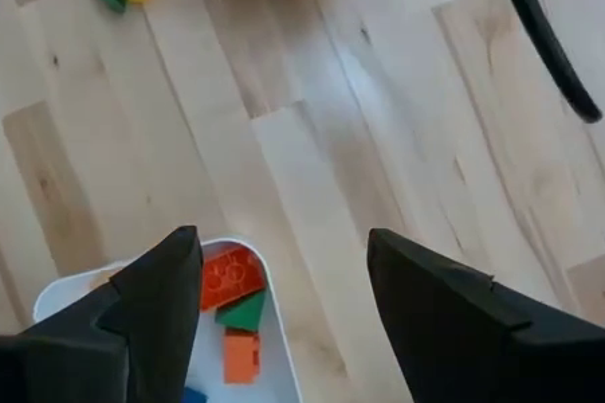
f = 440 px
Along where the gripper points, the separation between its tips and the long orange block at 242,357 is 0.135 meters.
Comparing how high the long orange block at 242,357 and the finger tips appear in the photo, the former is lower.
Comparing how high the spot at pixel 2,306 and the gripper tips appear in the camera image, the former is lower.
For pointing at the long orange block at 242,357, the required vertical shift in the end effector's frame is down.
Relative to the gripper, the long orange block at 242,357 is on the left.
